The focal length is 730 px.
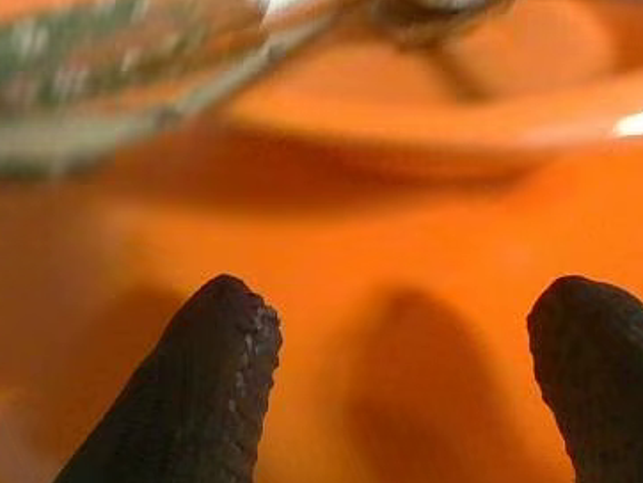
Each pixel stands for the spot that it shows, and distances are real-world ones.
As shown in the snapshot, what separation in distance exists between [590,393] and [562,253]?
0.056 meters

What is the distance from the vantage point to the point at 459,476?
4.07 inches

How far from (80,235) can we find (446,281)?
0.075m

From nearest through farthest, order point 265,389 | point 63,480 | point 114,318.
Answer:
point 63,480
point 265,389
point 114,318

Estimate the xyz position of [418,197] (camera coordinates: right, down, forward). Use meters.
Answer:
(0.021, -0.009, 0.150)

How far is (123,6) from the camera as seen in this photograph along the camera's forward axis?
9.0 cm

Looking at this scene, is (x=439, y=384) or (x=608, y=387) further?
(x=439, y=384)

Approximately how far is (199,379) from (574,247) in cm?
8.8

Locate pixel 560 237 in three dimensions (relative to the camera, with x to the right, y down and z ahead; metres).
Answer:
(0.048, -0.001, 0.140)

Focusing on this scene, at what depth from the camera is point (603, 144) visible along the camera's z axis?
78mm

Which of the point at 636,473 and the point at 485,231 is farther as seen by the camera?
the point at 485,231

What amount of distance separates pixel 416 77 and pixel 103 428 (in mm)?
130

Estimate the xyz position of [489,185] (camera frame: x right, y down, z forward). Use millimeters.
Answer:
(36, -12, 151)

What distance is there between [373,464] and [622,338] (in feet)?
0.147

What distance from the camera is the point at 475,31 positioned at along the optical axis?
18.5 cm

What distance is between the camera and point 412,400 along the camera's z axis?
0.379 feet

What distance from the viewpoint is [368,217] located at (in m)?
0.148

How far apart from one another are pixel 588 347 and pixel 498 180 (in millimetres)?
71

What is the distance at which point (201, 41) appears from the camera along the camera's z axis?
0.307 feet

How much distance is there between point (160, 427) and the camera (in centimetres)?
6.9

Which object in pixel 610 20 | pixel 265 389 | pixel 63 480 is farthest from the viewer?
pixel 610 20

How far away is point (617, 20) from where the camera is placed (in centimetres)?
17.8

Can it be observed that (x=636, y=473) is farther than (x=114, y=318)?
No
